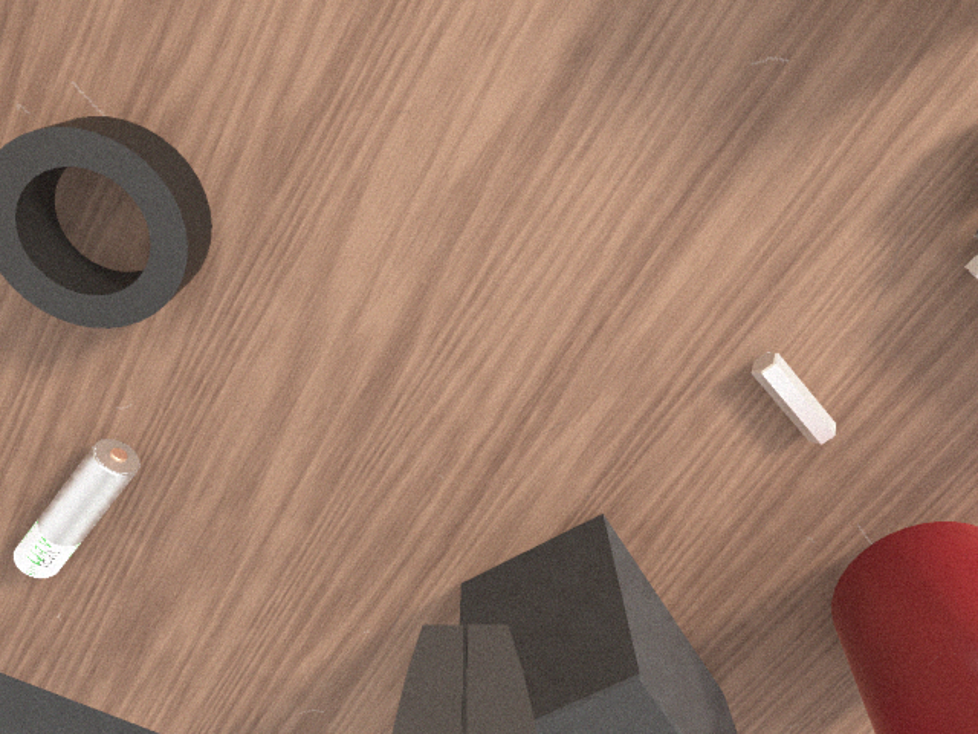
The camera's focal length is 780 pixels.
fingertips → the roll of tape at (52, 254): 0.147m
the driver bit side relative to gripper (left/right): right
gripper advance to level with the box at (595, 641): 0.049m
